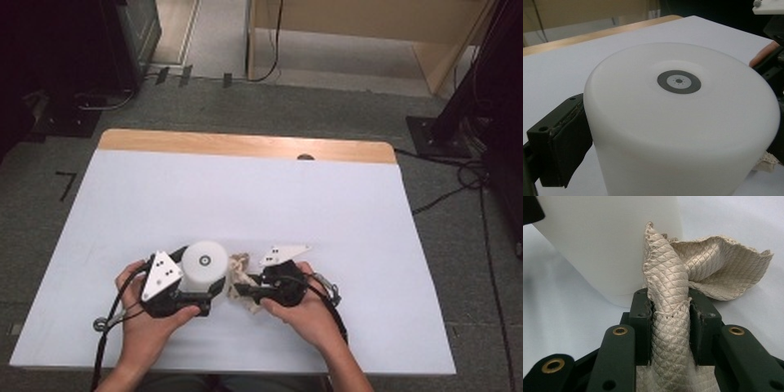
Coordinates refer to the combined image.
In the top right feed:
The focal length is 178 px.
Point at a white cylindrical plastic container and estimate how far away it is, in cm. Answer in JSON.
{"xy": [682, 122], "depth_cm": 5.4}
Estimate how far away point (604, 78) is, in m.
0.068
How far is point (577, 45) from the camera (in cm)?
38.0
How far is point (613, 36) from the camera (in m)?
0.419
